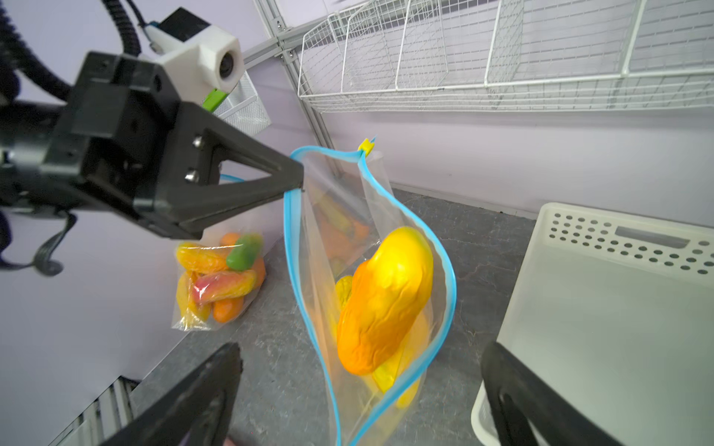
In a horizontally flipped print of this photo, which half, left or right, should you tell a friend to check for the part of the white basket at (626,239)? Answer: left
Which side of centre would the white basket at (626,239) appear on in a copy of this photo wrongly mirrored left-to-right once, left or right? Answer: left
